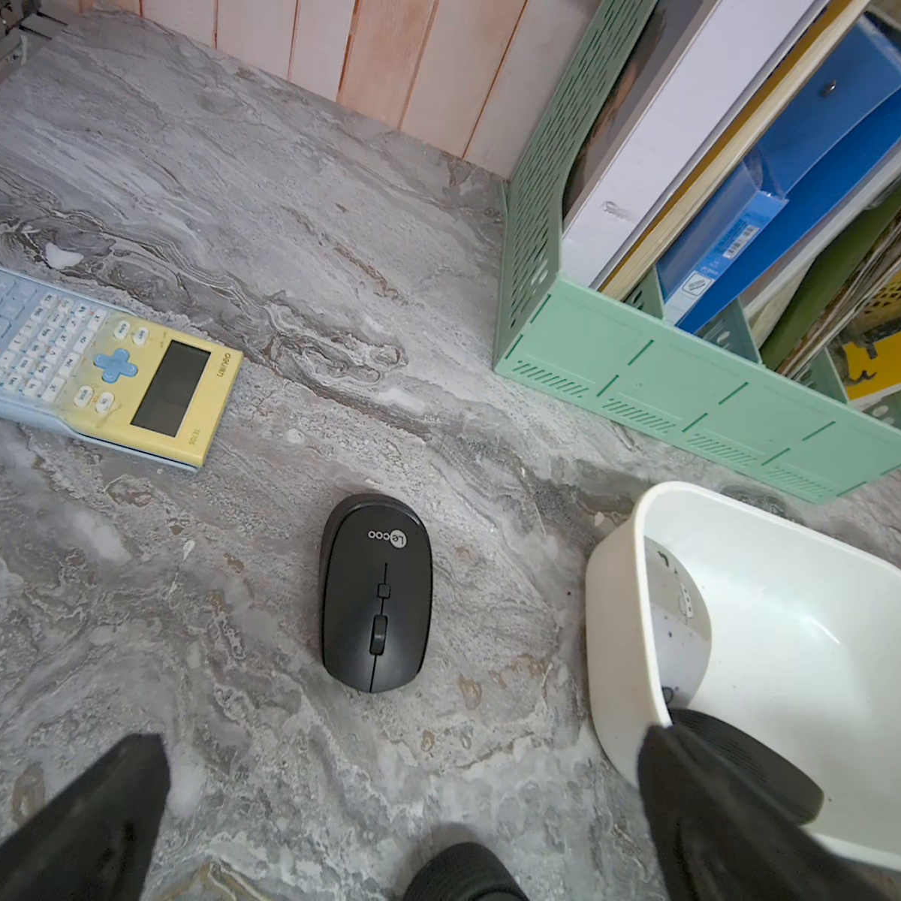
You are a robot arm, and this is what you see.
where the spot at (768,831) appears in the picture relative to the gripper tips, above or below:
below
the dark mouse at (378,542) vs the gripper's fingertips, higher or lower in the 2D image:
higher
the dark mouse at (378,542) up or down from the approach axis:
down
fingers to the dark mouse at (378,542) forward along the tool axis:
14.7 cm
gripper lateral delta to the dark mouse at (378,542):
left 1.2 cm
